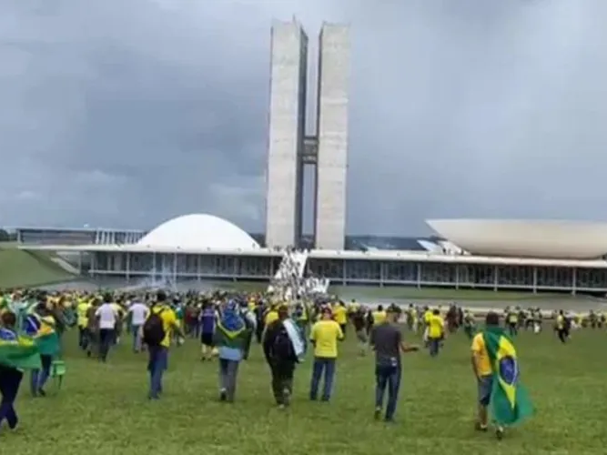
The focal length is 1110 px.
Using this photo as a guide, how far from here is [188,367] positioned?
2020 cm

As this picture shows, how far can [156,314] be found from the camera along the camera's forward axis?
14.2 meters

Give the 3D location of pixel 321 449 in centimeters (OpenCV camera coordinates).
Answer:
(17, 208, 1037)

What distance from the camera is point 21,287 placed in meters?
63.7

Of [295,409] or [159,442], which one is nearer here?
[159,442]

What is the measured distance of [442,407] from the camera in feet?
47.0

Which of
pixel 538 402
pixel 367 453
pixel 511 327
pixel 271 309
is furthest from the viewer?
pixel 511 327

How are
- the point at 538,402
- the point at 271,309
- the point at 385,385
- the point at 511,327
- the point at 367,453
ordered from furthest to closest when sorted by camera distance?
the point at 511,327 → the point at 271,309 → the point at 538,402 → the point at 385,385 → the point at 367,453

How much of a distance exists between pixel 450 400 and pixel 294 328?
2.88m

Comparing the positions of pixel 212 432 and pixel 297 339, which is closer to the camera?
pixel 212 432

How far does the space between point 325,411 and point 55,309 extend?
7.84m

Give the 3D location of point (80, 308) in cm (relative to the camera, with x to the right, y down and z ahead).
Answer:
(-511, 185, 2548)

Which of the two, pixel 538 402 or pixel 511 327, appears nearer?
pixel 538 402

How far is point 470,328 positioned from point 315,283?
140ft

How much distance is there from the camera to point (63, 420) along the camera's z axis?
12.1 m

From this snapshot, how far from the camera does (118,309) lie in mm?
25519

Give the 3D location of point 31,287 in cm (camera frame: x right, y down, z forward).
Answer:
(-1609, 353, 6581)

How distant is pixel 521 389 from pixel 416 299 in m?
62.2

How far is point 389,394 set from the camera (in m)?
12.6

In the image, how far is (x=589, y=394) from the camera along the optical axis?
55.1 feet

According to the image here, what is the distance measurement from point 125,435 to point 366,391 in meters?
5.83

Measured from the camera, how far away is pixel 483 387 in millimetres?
11372

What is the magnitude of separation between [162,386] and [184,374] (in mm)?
2607
